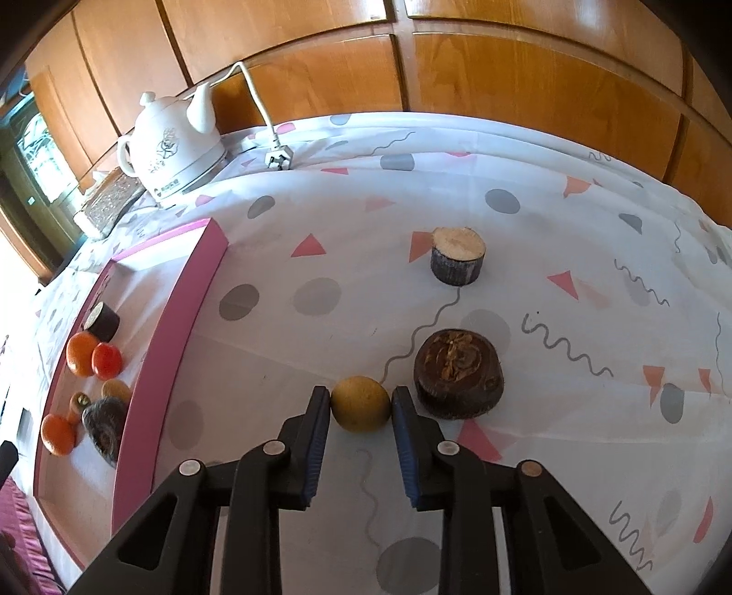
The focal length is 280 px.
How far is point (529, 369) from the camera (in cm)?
12.9
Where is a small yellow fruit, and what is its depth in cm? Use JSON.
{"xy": [361, 403], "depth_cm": 10.8}
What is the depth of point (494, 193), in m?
0.199
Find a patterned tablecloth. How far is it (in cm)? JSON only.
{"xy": [572, 219], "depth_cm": 17.5}
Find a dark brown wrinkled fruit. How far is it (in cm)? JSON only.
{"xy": [459, 374], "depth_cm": 11.4}
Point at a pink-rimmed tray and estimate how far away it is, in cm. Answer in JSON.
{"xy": [176, 330], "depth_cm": 15.8}
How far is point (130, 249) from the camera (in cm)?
23.0
